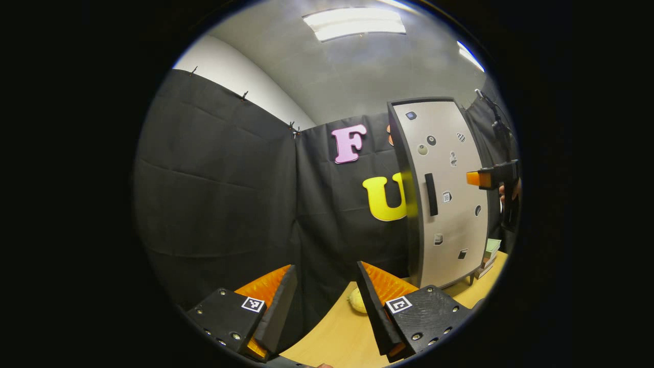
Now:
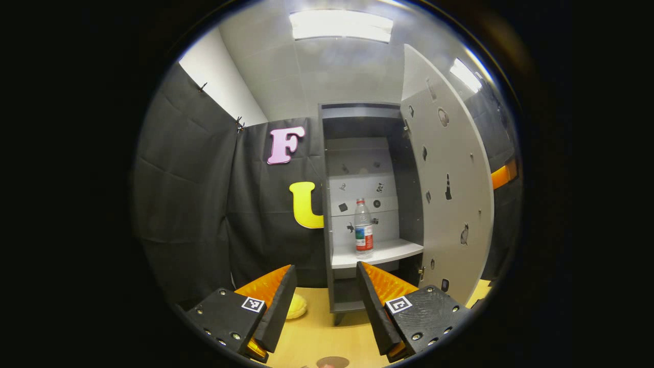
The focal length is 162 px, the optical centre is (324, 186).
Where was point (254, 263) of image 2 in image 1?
[327, 263]
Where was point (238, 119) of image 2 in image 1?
[291, 124]
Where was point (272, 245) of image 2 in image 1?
[349, 243]
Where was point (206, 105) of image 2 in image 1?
[254, 113]
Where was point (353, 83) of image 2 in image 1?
[389, 76]
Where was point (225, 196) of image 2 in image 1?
[294, 199]
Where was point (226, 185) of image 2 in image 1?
[293, 188]
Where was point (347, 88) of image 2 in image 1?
[385, 81]
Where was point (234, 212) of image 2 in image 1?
[306, 213]
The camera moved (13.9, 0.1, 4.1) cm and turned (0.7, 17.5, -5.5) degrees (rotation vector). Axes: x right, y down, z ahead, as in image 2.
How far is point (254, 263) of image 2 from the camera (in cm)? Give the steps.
In image 1: (327, 263)
Lens distortion: too large to triangulate
Depth ≈ 86.9 cm
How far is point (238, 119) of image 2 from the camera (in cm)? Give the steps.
In image 1: (291, 124)
Lens distortion: too large to triangulate
Depth ≈ 130.9 cm
